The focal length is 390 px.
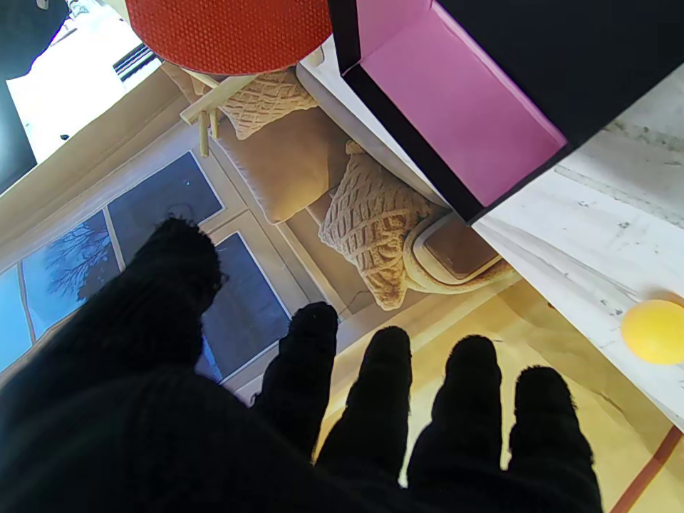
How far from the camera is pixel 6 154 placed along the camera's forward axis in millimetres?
3145

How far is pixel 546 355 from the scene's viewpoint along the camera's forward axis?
48.4 centimetres

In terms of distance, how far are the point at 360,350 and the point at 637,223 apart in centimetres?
36.5

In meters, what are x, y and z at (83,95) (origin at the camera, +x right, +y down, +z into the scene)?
(-2.010, -1.250, 2.975)

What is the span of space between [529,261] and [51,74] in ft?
12.79

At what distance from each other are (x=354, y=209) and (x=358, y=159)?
0.11 m

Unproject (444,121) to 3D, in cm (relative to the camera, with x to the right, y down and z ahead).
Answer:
(6.2, -8.2, 23.8)

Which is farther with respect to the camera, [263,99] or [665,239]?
[263,99]

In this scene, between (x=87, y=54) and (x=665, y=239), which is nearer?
(x=665, y=239)

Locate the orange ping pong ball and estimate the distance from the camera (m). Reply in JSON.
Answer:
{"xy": [662, 331], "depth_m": 0.240}

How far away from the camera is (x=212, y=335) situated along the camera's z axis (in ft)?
1.99

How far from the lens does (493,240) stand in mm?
441

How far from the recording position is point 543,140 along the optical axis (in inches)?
8.91

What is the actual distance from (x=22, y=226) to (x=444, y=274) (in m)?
0.97

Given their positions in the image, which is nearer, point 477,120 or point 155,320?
point 155,320

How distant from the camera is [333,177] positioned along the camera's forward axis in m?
0.69

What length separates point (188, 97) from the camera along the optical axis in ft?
2.93

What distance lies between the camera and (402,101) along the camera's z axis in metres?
0.24
